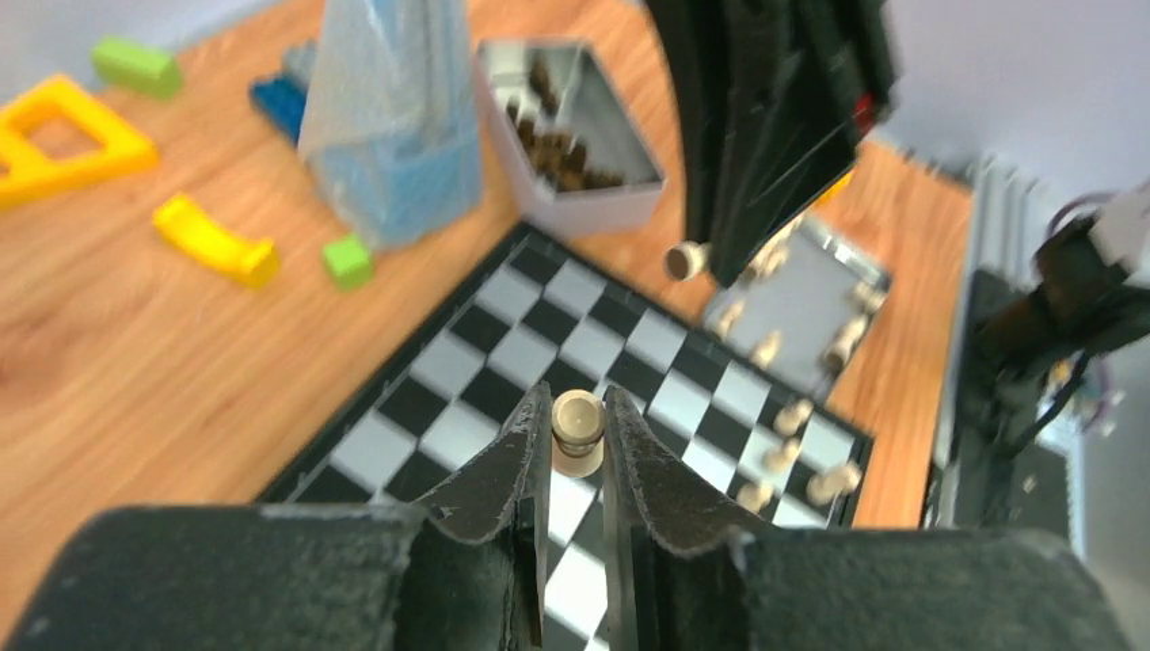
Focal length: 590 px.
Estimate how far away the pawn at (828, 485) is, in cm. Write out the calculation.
Actual size ≈ 4.0 cm
Edges: (807, 496), (860, 471)
Size in the image = √((860 - 807)² + (496 - 471)²) = 59 px
Distance = focal length · actual size / size in the image = 590 · 4.0 / 59 = 40.0 cm
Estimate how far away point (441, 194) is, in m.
0.429
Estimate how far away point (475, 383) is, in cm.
37.9
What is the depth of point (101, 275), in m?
0.376
